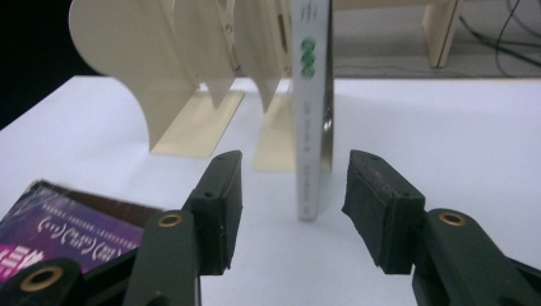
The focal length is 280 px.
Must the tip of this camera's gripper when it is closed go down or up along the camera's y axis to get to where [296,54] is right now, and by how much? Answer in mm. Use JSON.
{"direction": "up", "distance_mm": 56}

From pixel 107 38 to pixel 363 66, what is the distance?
5.053 feet

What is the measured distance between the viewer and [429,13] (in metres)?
1.624

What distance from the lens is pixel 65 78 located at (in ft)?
4.262

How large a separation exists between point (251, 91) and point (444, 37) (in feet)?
4.675

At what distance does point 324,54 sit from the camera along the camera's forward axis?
0.135m

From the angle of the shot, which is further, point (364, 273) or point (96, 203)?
point (96, 203)

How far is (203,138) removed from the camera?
1.144ft

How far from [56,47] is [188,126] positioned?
1.295 metres

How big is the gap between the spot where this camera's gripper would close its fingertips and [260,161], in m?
0.195

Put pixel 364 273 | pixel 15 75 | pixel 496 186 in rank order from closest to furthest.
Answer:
pixel 364 273 → pixel 496 186 → pixel 15 75

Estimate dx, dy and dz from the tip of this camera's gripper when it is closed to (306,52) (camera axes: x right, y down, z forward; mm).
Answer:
(9, -56, 24)

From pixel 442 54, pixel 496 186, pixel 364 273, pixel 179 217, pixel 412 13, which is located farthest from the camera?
pixel 412 13

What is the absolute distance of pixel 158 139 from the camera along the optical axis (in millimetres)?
359

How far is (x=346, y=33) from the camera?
6.258ft

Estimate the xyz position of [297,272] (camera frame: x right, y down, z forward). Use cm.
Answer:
(2.2, 9.3, 21.8)

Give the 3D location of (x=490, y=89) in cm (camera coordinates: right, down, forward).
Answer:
(26.0, -7.6, 32.5)

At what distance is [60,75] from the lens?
1.276 metres

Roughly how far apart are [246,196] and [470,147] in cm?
22.7

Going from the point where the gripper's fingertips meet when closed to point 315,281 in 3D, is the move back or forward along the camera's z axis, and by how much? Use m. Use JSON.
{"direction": "forward", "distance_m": 0.099}

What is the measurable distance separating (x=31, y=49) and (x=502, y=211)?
1.581 meters

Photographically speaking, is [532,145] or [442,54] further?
[442,54]

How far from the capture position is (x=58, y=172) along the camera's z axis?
0.352 m

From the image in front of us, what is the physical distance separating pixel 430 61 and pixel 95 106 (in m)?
1.638

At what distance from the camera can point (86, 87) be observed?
0.510 metres

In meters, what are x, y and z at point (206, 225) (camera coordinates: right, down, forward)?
(-0.017, 0.019, 0.072)

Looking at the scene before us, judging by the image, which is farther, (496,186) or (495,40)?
(495,40)
